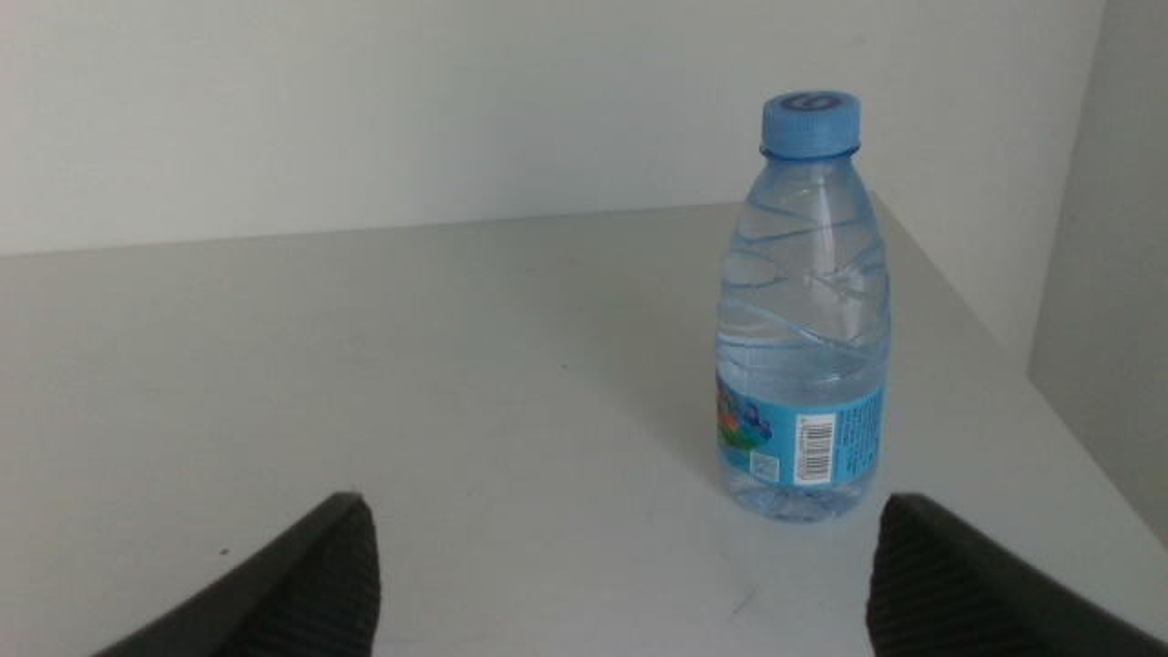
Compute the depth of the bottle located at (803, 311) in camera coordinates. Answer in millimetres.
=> 296 millimetres
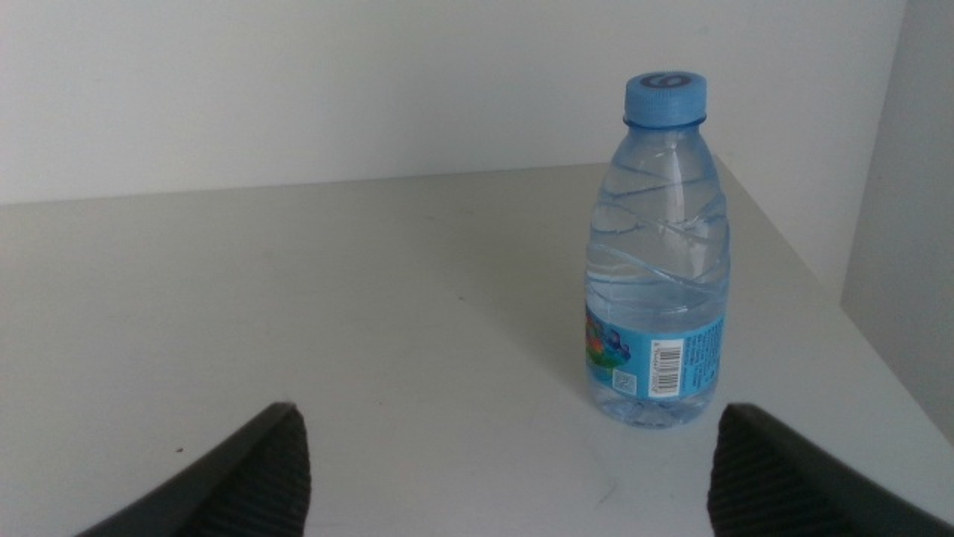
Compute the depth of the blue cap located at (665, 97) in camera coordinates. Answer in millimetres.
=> 264 millimetres
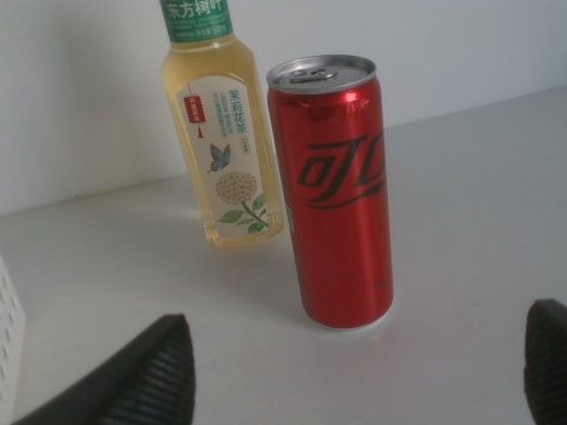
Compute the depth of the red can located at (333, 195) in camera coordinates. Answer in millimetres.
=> 268 millimetres
